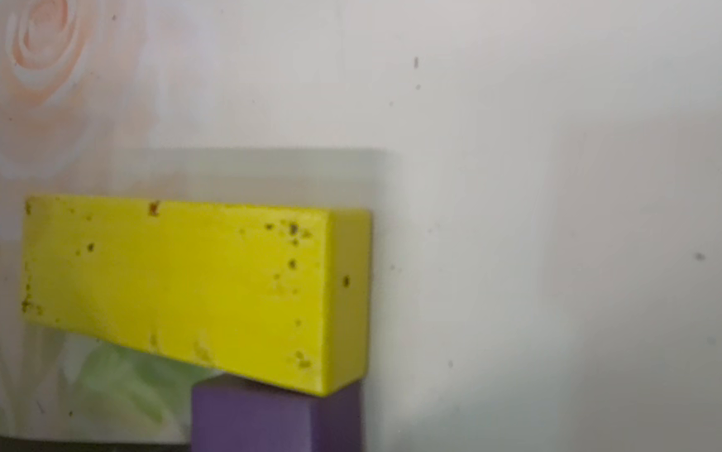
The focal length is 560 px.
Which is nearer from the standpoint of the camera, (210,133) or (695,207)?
(695,207)

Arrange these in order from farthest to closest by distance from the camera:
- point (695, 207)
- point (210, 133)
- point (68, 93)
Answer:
point (68, 93), point (210, 133), point (695, 207)

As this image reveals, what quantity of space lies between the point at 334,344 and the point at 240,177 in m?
0.04

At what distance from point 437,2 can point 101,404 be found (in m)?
0.12

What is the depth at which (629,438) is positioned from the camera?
0.08 metres

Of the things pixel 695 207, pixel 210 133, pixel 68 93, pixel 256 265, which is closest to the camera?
pixel 695 207

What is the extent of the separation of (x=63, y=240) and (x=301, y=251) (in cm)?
6.8

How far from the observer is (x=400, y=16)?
10.0cm

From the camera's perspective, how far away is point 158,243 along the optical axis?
11.4 centimetres

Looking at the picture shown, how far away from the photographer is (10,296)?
16.8cm

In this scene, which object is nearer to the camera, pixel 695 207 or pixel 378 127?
pixel 695 207

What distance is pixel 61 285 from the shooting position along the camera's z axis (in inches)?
5.17

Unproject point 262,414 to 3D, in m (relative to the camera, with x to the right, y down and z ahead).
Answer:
(-0.017, 0.030, 0.100)

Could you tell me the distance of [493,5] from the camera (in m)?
0.09

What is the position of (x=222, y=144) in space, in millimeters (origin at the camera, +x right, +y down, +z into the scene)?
(-30, -17, 124)

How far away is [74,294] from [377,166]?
2.98 inches

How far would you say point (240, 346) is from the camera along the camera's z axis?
0.10m

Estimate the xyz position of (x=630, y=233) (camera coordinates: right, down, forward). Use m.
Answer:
(0.040, 0.001, 0.082)

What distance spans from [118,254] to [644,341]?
101 millimetres

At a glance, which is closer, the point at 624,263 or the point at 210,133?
the point at 624,263

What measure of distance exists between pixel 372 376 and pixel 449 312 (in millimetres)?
20

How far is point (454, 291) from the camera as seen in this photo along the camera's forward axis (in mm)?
97

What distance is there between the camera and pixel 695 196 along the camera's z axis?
7.7 cm
